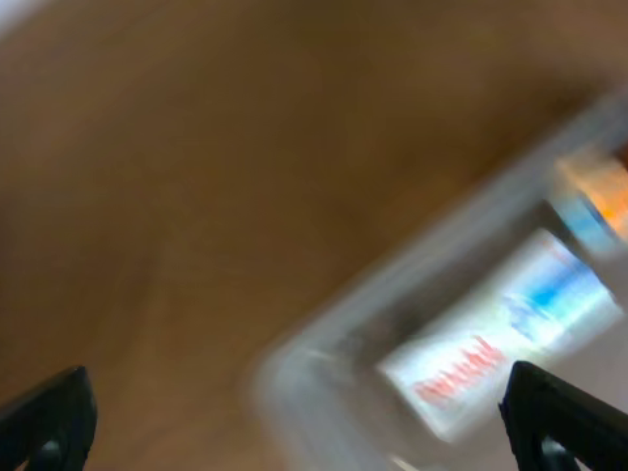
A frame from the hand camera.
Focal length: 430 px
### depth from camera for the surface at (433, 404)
25.0 cm, roughly.

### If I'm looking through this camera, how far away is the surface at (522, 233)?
28.2 cm from the camera.

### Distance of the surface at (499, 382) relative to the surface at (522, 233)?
I'd say 9.8 cm.

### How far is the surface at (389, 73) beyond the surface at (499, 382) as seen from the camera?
Just about 6.7 cm.

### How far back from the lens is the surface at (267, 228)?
Its depth is about 31.5 cm.

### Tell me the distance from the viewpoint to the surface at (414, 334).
The surface at (414, 334) sits about 28.5 cm away.

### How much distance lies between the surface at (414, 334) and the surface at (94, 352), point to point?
Somewhere around 24.2 cm.

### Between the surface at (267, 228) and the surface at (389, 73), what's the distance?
It comes to 14.6 cm.

